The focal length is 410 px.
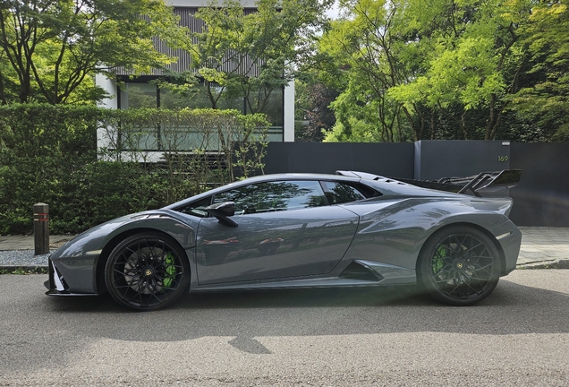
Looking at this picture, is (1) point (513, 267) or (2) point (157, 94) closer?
(1) point (513, 267)

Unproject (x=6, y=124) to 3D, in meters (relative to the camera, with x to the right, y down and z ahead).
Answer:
(-5.59, -1.38, 8.32)

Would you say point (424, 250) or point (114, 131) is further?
point (114, 131)

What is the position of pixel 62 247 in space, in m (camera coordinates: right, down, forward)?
(-2.11, 0.51, 3.93)

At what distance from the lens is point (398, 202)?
409 cm

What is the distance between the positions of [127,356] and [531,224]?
10565 millimetres

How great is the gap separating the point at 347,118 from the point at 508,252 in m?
16.5

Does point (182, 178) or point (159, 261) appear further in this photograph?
point (182, 178)

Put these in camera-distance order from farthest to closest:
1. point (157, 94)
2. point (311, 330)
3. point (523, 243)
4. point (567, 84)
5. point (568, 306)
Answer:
point (157, 94)
point (567, 84)
point (523, 243)
point (568, 306)
point (311, 330)

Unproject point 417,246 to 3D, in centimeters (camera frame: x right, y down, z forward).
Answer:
(127, 51, 395)

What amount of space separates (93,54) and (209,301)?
10.3 metres

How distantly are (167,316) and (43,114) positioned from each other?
6617 mm

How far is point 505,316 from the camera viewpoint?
3713 millimetres

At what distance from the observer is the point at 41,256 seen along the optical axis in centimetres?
639

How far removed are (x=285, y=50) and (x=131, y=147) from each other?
25.8ft

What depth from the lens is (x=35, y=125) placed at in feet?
27.4

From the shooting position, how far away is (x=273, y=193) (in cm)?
412

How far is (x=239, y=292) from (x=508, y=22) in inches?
480

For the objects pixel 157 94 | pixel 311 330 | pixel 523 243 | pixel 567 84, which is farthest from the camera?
pixel 157 94

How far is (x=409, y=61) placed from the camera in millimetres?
14617

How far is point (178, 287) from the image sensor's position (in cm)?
384

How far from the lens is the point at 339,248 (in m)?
3.85

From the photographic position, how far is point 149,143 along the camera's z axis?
887 cm
